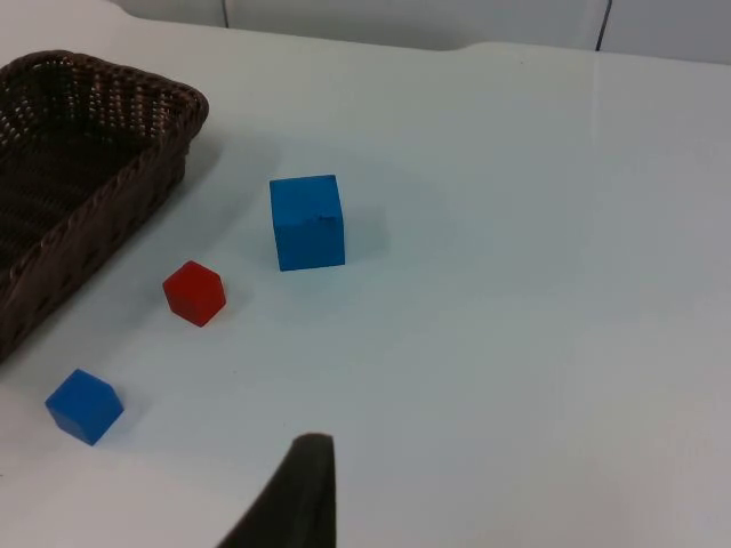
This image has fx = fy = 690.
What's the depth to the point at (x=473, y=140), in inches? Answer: Roughly 24.5 in.
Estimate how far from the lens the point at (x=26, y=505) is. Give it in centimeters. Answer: Around 40.1 cm.
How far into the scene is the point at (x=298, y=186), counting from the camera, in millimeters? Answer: Depth: 507 mm.
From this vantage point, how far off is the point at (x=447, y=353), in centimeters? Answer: It's about 46.8 cm away.
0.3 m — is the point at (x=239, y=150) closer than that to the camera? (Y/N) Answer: N.
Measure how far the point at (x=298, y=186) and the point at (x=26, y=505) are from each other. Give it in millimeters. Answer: 268 mm or so.
